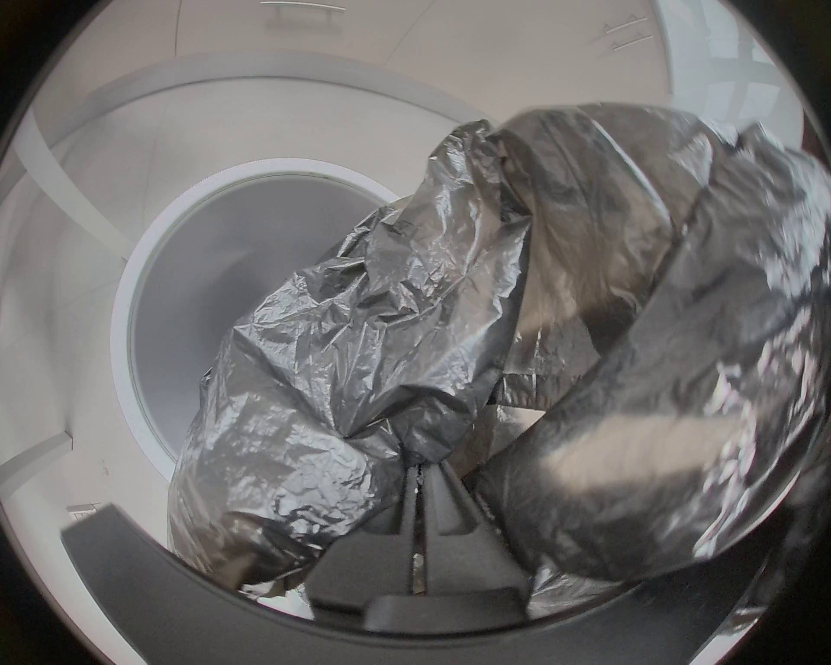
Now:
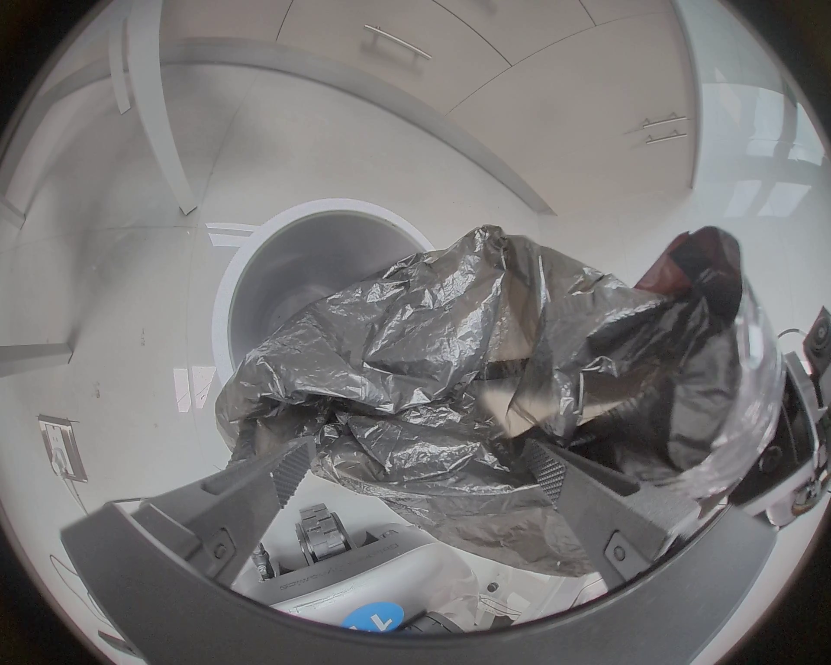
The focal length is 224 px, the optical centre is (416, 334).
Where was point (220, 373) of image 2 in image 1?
[143, 451]
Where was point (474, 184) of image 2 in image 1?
[438, 132]
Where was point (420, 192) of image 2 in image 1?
[378, 152]
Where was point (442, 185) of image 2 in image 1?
[402, 140]
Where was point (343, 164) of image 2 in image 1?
[281, 147]
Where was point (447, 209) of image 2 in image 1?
[415, 165]
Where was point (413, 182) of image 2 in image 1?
[367, 145]
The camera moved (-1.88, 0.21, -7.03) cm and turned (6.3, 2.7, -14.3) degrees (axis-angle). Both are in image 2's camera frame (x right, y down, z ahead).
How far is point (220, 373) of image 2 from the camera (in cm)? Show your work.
Match in image 1: (143, 451)
Lens distortion: too large to triangulate
Depth ~ 11.3 cm
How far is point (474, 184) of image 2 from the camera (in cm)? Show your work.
Match in image 1: (438, 132)
Lens distortion: too large to triangulate
Depth ~ 66.6 cm
